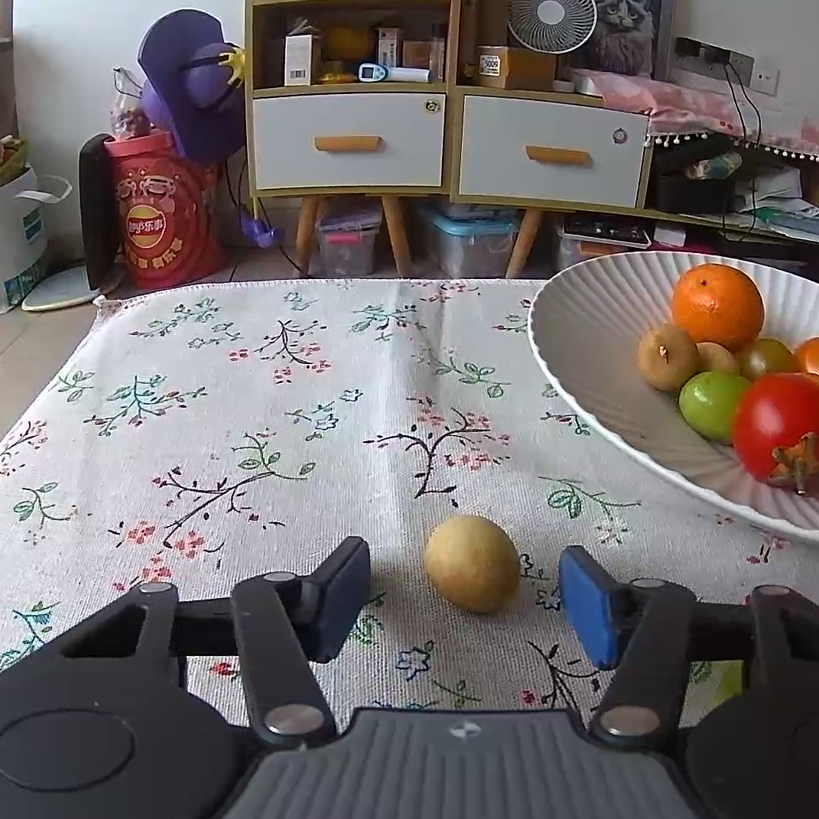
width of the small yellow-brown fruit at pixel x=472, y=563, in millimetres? 28
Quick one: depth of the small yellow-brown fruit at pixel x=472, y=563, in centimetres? 14.6
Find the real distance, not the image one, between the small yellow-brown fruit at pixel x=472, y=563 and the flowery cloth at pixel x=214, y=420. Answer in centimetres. 13.0
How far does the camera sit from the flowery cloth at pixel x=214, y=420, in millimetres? 216
